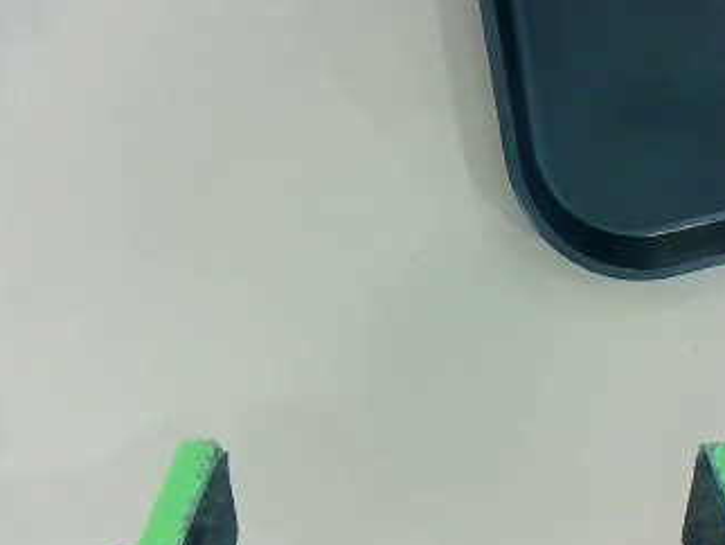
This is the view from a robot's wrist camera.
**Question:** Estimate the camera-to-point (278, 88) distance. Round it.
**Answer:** 28 cm.

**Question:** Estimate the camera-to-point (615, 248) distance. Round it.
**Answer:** 30 cm.

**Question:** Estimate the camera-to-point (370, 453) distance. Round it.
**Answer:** 33 cm.

